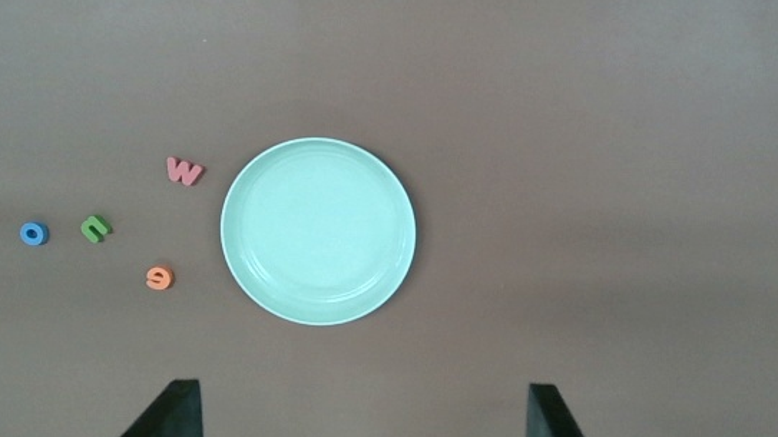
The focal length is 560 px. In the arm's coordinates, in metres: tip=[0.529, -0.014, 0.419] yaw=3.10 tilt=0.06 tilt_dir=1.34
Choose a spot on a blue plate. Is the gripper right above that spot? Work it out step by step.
Blue plate: pixel (318, 219)
Where the gripper would land: (395, 184)
Offset right in the picture ≈ -0.081 m
Offset up in the picture ≈ -0.039 m
Picture right, in the arm's axes = (cos(yaw), sin(yaw)) = (cos(3.10), sin(3.10)) = (-0.999, 0.042)
Picture up, in the arm's axes = (-sin(yaw), cos(yaw)) = (-0.042, -0.999)
Move = offset right × picture right + offset up × picture up = -0.081 × (-0.999, 0.042) + (-0.039) × (-0.042, -0.999) = (0.083, 0.036) m
Goal = tip + move = (0.529, -0.014) + (0.083, 0.036) = (0.612, 0.022) m
Length of the move = √(0.083² + 0.036²) = 0.090 m
Lined up (within 0.02 m)? 0.090 ≥ 0.02, so no
